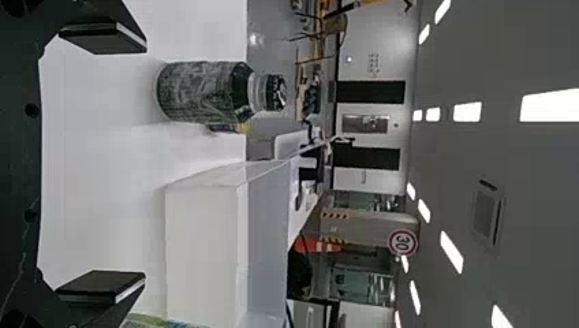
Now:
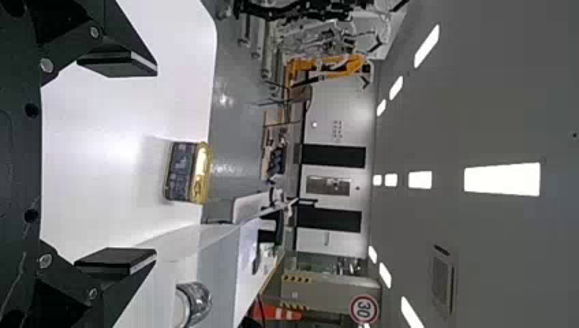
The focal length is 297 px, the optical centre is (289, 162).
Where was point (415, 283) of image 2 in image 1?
[456, 218]
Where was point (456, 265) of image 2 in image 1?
[504, 199]
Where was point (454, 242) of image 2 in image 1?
[502, 177]
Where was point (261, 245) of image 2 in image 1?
[302, 183]
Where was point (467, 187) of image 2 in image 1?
[524, 117]
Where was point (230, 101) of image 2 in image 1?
[260, 39]
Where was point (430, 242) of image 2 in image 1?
[476, 177]
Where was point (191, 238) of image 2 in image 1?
[237, 173]
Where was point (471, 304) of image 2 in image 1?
[517, 237]
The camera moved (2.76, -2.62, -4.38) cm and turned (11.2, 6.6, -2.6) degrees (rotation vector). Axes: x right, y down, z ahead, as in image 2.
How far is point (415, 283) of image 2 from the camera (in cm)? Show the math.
In image 1: (456, 218)
Lens distortion: small
Without the rotation = (456, 218) rotated by (-11.2, -6.6, 2.6) degrees = (418, 283)
Disparity in x = 418 − 415 = 3 px, too small to triangulate
Depth ≈ 475.9 cm
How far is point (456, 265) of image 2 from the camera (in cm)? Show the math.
In image 1: (504, 199)
Lens distortion: small
Without the rotation = (504, 199) rotated by (-11.2, -6.6, 2.6) degrees = (461, 264)
Disparity in x = 461 − 456 = 5 px, too small to triangulate
Depth ≈ 353.6 cm
